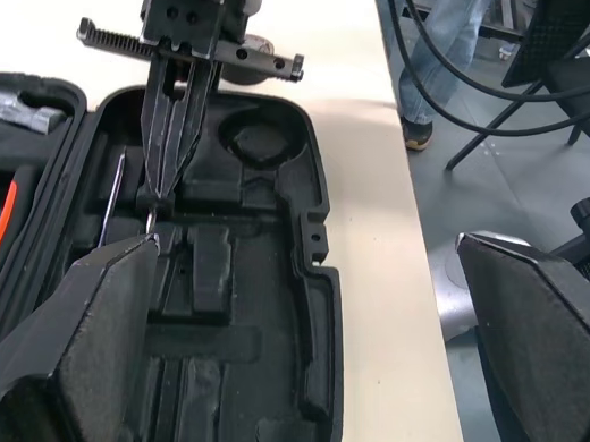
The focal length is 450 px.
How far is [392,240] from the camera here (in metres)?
0.280

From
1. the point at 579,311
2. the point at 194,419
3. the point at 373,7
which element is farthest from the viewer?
the point at 373,7

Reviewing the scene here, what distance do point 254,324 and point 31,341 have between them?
6.63 inches

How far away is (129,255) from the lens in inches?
3.29

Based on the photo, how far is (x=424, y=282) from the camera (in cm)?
26.4

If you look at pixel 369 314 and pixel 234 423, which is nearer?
pixel 234 423

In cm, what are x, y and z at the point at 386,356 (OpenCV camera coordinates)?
(4.6, 6.9, 23.1)

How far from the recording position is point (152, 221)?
0.236m

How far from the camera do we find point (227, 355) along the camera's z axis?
0.691ft

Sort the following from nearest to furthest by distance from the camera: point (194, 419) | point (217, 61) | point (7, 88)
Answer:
point (194, 419) < point (217, 61) < point (7, 88)

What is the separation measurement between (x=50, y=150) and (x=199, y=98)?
99mm

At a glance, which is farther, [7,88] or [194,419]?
[7,88]

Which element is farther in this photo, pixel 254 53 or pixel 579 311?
pixel 254 53

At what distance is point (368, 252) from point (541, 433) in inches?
7.77

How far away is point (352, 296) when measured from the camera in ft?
0.821

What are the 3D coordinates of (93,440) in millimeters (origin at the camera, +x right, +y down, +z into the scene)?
(-30, 33, 65)

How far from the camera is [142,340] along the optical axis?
92 millimetres

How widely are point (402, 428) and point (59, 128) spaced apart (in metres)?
0.256

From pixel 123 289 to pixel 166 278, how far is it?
145 mm

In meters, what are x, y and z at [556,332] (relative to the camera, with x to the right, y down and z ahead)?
(0.040, 0.017, 0.070)

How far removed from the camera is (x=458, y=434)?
0.211 metres

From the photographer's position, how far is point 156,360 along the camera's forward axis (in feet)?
0.647

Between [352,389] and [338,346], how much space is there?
0.032m
